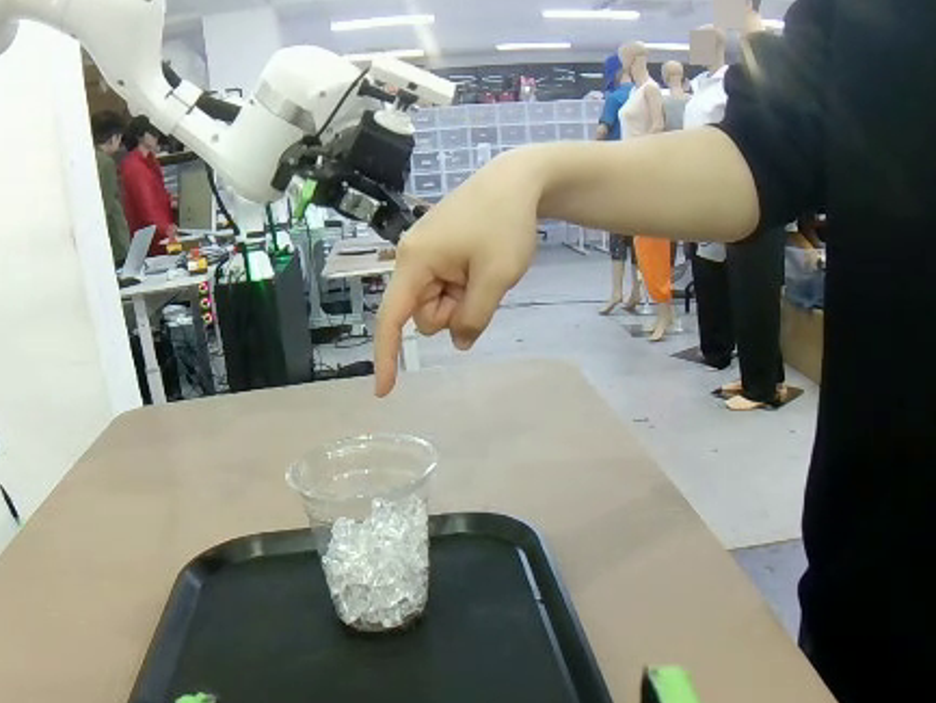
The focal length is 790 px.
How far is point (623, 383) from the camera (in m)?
3.453
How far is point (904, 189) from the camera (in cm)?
32.3
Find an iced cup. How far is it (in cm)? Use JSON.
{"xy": [344, 502], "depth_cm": 41.6}
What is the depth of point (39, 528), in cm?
69.1
